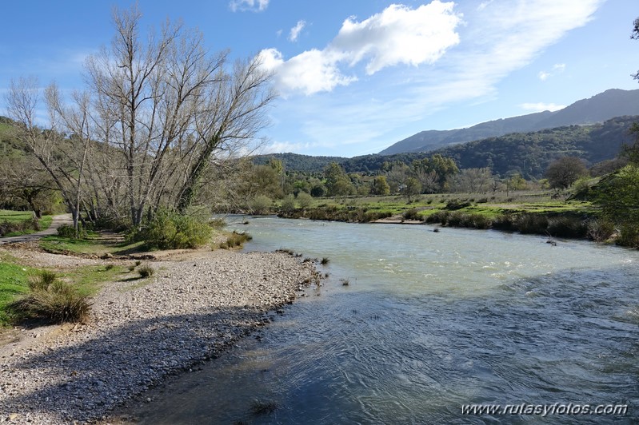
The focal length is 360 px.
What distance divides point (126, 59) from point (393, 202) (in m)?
45.7

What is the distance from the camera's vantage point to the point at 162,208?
73.4 feet

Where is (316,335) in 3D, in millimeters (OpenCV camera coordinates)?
(-78, 2994, 8656)

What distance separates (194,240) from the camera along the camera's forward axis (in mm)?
21500

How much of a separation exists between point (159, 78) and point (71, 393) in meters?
21.1

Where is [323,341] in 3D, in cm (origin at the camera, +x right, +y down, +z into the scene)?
(9, 301, 834)

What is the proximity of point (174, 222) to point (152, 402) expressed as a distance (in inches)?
654

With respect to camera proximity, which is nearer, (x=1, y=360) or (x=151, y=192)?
(x=1, y=360)

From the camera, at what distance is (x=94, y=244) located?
66.0 ft

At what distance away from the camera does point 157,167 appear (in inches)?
887

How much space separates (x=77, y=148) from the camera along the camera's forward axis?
25.4 metres

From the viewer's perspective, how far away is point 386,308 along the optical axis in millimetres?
10555

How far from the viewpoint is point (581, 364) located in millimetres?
6789

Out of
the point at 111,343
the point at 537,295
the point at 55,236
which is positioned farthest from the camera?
the point at 55,236

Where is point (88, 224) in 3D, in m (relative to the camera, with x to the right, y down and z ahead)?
(-17.17, 0.92, 26.53)

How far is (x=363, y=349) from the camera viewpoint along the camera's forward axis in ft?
25.8

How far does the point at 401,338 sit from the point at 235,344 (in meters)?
3.85

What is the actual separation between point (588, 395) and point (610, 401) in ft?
0.93

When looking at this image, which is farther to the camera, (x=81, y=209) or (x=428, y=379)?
(x=81, y=209)

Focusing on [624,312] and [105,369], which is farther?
[624,312]

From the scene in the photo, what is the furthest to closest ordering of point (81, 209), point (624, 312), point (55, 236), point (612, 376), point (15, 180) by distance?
point (81, 209) → point (15, 180) → point (55, 236) → point (624, 312) → point (612, 376)

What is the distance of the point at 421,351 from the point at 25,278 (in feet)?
36.9

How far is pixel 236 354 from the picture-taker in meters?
7.57
